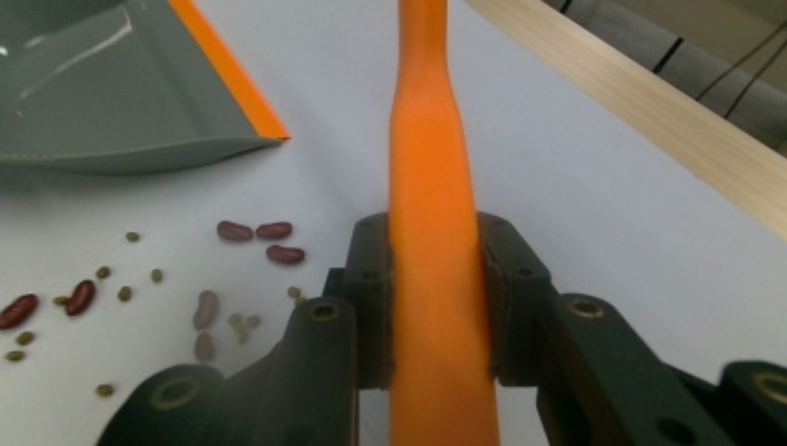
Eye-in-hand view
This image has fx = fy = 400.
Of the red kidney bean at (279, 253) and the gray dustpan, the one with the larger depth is the gray dustpan.
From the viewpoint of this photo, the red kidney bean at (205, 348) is 16 cm away.
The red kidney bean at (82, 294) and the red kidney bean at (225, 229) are 6 cm apart.
